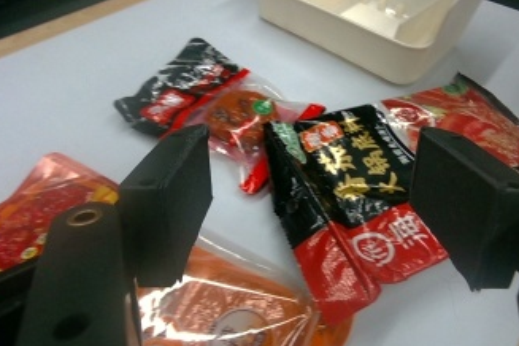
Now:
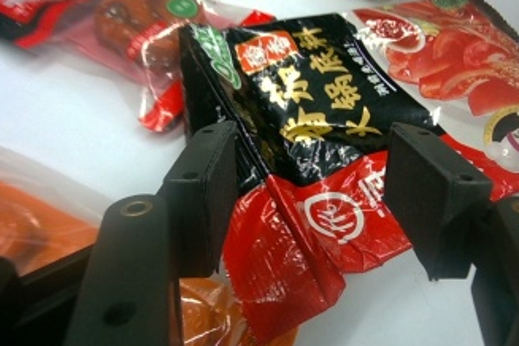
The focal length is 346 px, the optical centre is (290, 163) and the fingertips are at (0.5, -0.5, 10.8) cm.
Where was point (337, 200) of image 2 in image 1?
[375, 238]
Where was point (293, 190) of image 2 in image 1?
[345, 231]
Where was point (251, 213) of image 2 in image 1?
[320, 246]
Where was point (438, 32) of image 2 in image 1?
[444, 115]
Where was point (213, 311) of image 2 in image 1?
[299, 306]
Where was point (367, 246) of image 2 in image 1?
[396, 268]
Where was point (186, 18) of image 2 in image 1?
[265, 115]
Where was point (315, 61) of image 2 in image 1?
[355, 141]
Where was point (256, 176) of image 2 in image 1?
[321, 222]
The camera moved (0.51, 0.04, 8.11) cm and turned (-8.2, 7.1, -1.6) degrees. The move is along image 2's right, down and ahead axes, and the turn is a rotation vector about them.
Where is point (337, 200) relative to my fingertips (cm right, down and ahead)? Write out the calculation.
Same point in image 1: (375, 238)
Lens distortion: small
Corrected for the turn = (375, 238) rotated by (8.2, -7.1, 1.6) degrees = (328, 188)
Shift in y = 188 - 200 = -12 px
Pixels from centre = 188 - 163 = 25 px
Depth = (focal length * move down - pixels from centre * move ahead) / shift = (346 * 0.04 - 25 * 8.11) / (-12) = (13.84 - 202.75) / (-12) = -188.91 / (-12) = 15.7 cm
Right of the camera = (x - centre x) * depth / focal length = (337 - 290) * 15.7 / 346 = 2.1 cm
Down from the camera = (y - centre y) * depth / focal length = (200 - 163) * 15.7 / 346 = 1.7 cm
Offset = (right, down, depth) - fingertips = (2.1, 1.7, 15.7) - (0.5, -0.5, 10.8) = (1.6, 2.2, 4.9) cm
Between the fingers? no
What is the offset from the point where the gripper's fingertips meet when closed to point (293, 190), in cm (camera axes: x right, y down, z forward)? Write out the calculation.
Same point in image 1: (345, 231)
Lens distortion: small
Corrected for the turn = (345, 231) rotated by (8.2, -7.1, 1.6) degrees = (300, 181)
Shift in y = 181 - 190 = -9 px, too small to triangulate
Depth: about 14.6 cm
Right of the camera = (x - centre x) * depth / focal length = (293 - 290) * 14.6 / 346 = 0.1 cm
Down from the camera = (y - centre y) * depth / focal length = (190 - 163) * 14.6 / 346 = 1.1 cm
Offset = (right, down, depth) - fingertips = (0.1, 1.1, 14.6) - (0.5, -0.5, 10.8) = (-0.4, 1.6, 3.8) cm
Between the fingers? no
